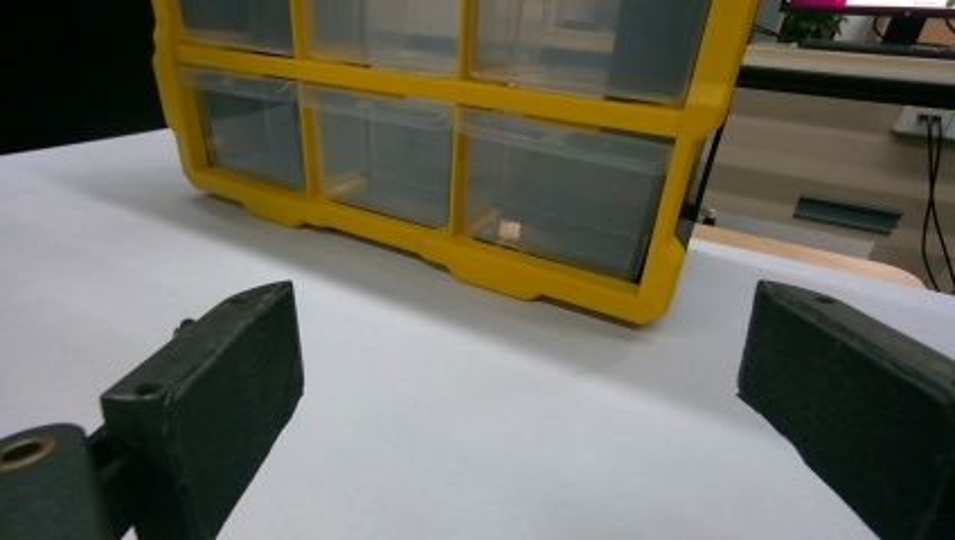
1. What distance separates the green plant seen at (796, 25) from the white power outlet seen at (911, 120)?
The direct distance between the green plant seen at (796, 25) and the white power outlet seen at (911, 120) works out to 60.6 centimetres.
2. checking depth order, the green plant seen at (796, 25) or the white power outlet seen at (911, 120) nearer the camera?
Out of the green plant seen at (796, 25) and the white power outlet seen at (911, 120), closest to the camera is the white power outlet.
